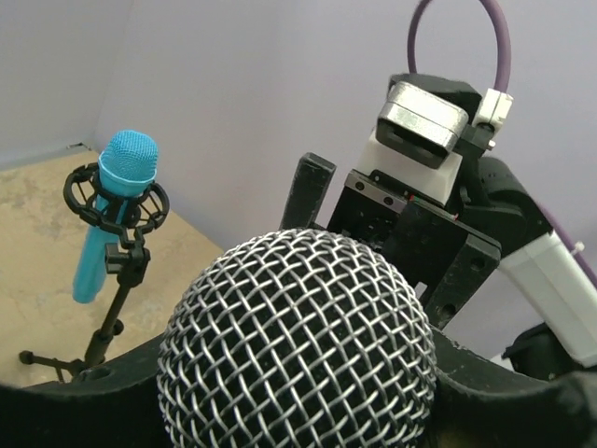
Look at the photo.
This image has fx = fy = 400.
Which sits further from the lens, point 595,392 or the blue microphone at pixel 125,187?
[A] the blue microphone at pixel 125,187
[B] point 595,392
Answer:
[A] the blue microphone at pixel 125,187
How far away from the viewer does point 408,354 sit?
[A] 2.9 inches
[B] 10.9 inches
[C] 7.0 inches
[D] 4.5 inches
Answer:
[A] 2.9 inches
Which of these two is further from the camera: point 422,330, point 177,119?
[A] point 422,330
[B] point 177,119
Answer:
[B] point 177,119
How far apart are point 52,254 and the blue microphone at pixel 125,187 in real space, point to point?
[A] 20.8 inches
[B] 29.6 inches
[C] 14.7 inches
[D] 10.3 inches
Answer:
[C] 14.7 inches
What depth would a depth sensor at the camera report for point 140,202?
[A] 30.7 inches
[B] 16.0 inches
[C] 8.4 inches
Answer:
[B] 16.0 inches
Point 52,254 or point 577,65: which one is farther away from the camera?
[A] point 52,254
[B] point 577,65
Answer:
[A] point 52,254
